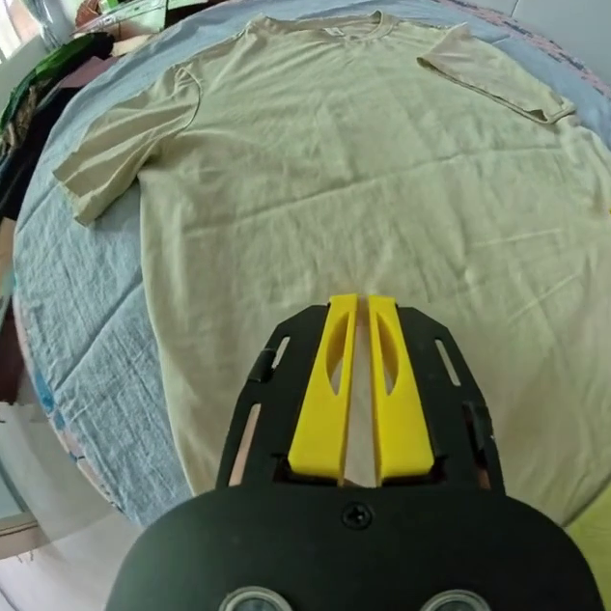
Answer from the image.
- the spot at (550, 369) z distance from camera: 170 mm
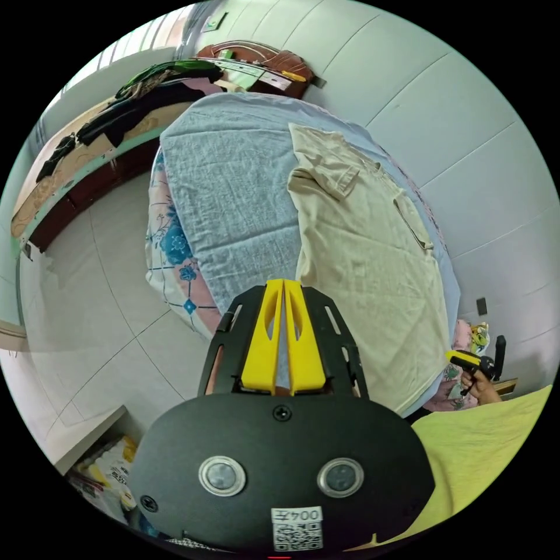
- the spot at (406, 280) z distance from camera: 375 mm
